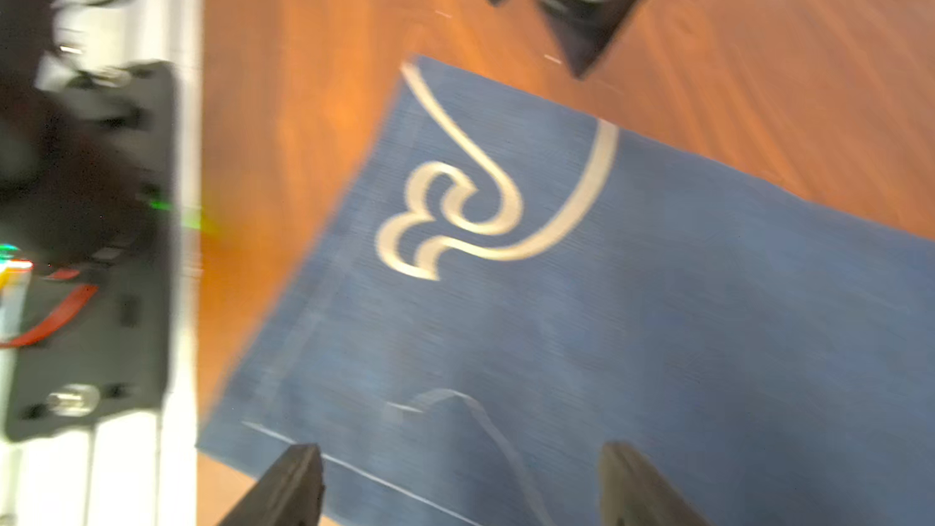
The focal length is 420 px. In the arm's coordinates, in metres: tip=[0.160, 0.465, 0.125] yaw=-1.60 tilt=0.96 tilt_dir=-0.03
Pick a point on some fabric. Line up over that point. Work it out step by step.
Fabric: at (638, 299)
Spot straight below the gripper: (429, 469)
Gap right in the image ≈ 0.108 m
Gap up in the image ≈ 0.073 m
Image right, in the arm's axes = (cos(yaw), sin(yaw)) = (cos(-1.60), sin(-1.60)) = (-0.029, -1.000)
Image up, in the arm's axes = (-sin(yaw), cos(yaw)) = (1.000, -0.029)
Move = gap right * image right + gap up * image up = 0.108 * (-0.029, -1.000) + 0.073 * (1.000, -0.029) = (0.070, -0.110) m
Target = tip + move = (0.160, 0.465) + (0.070, -0.110) = (0.230, 0.355) m
Length of the move = sqrt(0.070^2 + (-0.110)^2) = 0.130 m
Lined up to begin with (within 0.02 m)? 0.130 >= 0.02, so no
